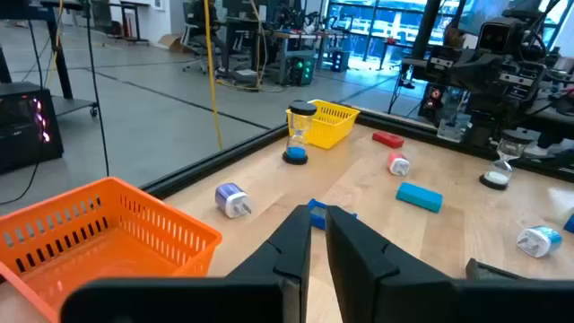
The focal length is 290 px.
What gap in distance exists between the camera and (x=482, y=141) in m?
0.640

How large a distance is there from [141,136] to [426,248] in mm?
2526

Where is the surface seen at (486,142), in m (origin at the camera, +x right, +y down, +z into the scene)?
(0.436, -0.049, 0.637)

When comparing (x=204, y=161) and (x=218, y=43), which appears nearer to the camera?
(x=204, y=161)

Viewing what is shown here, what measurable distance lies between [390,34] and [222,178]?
15.413 ft

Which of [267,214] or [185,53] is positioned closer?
[267,214]

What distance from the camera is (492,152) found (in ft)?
2.072

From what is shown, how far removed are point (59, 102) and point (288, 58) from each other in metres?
2.996

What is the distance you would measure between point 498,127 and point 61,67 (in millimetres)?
3377

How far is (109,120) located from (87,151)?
2.140 ft

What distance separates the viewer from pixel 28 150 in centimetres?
184.8

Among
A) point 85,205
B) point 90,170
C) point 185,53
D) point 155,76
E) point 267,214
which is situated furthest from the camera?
point 185,53

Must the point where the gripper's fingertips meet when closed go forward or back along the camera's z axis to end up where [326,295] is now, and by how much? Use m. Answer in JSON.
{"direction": "forward", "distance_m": 0.158}

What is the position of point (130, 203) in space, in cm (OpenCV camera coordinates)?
(-15.8, 3.8, 28.7)

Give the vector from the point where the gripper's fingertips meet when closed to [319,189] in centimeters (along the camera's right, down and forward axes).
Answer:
(3.5, 1.9, 32.8)

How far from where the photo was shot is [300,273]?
6.1 cm

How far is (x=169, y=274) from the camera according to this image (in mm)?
264

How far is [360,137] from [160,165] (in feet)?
5.709

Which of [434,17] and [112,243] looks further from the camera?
[434,17]

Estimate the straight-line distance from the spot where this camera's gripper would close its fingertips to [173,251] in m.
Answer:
0.210

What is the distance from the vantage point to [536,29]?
1.681 feet

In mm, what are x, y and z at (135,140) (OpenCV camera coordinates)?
(-1250, -196, 2353)

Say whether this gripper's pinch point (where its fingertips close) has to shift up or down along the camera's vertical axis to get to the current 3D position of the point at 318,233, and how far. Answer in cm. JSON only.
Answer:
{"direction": "down", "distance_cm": 6.3}

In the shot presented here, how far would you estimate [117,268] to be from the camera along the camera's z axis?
0.262 m

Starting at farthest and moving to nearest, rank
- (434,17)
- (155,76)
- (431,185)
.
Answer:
(155,76)
(434,17)
(431,185)

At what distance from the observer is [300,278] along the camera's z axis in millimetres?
60

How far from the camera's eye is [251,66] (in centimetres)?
463.0
